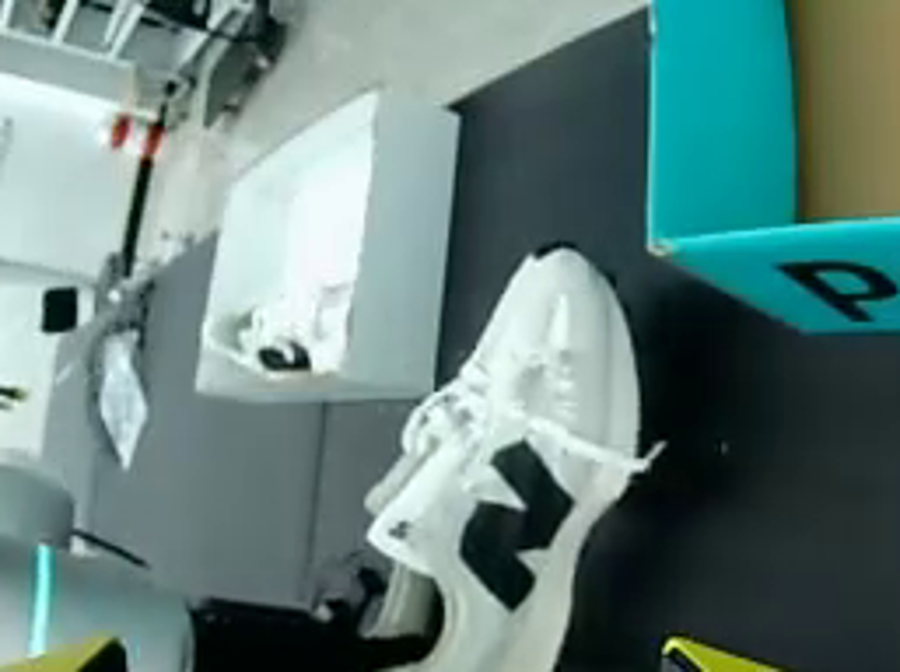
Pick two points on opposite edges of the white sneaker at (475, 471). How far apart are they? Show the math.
True size ≈ 12.1 cm
Endpoints: (405, 440), (590, 524)
Size in pixels = √((590 - 405)² + (524 - 440)²) = 203 px
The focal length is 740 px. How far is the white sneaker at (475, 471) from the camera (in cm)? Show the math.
Depth = focal length × true size / size in pixels = 740 × 12.1 / 203 = 44.1 cm
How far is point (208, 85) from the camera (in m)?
3.998
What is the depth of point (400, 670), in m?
0.424
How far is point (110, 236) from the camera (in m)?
4.807
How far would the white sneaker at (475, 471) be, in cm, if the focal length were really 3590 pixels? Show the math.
Depth = focal length × true size / size in pixels = 3590 × 12.1 / 203 = 214.0 cm
